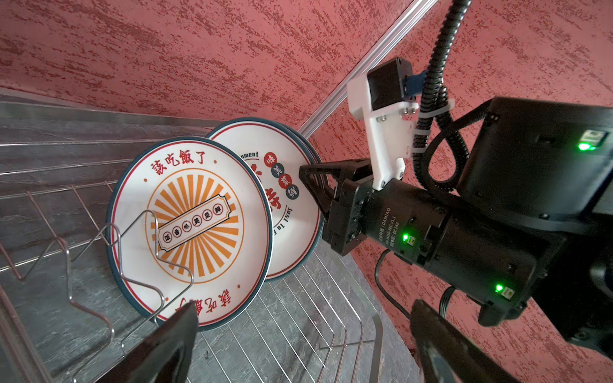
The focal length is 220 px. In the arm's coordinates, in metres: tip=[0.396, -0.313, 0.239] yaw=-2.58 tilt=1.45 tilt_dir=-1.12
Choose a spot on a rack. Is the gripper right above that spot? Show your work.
Rack: at (298, 331)
Going straight down, the gripper lands: below the picture
Error right in the picture ≈ 0.194 m
Error up in the picture ≈ 0.118 m
Picture right, in the arm's axes = (cos(yaw), sin(yaw)) = (cos(-2.58), sin(-2.58)) = (-0.846, -0.533)
Picture up, in the arm's axes = (-sin(yaw), cos(yaw)) = (0.533, -0.846)
Move = error right × picture right + error up × picture up = 0.194 × (-0.846, -0.533) + 0.118 × (0.533, -0.846) = (-0.101, -0.203) m
New position = tip + move = (0.396, -0.313) + (-0.101, -0.203) = (0.295, -0.516) m
Length of the move = √((-0.101)² + (-0.203)²) = 0.227 m
Lined up (within 0.02 m)? 0.227 ≥ 0.02, so no
